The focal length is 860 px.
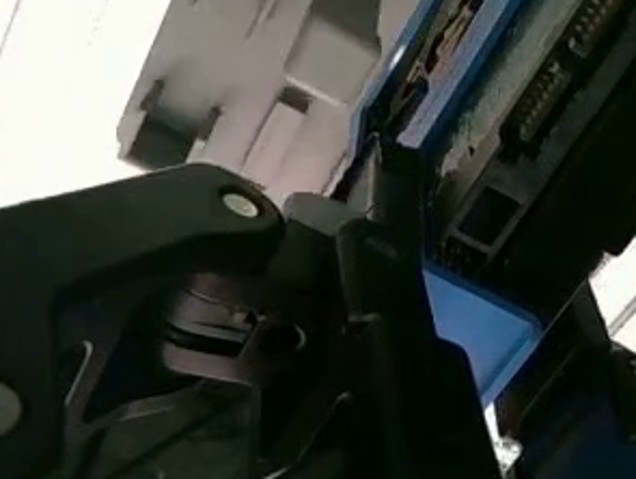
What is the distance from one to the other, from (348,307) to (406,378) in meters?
0.016

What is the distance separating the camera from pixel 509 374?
12.7cm

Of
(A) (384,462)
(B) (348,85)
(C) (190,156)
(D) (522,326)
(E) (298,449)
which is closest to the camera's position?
(A) (384,462)

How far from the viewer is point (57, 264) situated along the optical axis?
87 millimetres

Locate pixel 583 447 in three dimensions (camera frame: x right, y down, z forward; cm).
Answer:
(3.6, 2.8, 11.2)

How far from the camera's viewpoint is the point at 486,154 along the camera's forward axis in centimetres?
12.5

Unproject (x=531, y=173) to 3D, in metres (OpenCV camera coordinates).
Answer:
(0.031, -0.009, 0.122)

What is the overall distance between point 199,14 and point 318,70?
160 mm

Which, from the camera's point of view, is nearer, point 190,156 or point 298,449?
point 298,449

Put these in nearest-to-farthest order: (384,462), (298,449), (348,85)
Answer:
(384,462)
(298,449)
(348,85)

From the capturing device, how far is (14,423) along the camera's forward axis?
69 mm

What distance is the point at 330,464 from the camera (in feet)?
0.270

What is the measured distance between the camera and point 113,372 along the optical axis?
102 millimetres

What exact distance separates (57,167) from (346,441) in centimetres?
47.0

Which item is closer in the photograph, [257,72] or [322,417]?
[322,417]

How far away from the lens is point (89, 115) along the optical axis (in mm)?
507

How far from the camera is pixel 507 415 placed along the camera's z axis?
0.441ft

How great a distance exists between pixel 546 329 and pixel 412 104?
6.5 centimetres

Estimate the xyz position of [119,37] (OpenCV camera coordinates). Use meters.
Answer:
(-0.106, -0.108, 0.482)

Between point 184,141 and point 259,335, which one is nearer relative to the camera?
point 259,335

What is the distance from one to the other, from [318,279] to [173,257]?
0.022m

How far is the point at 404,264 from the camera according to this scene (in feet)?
0.364
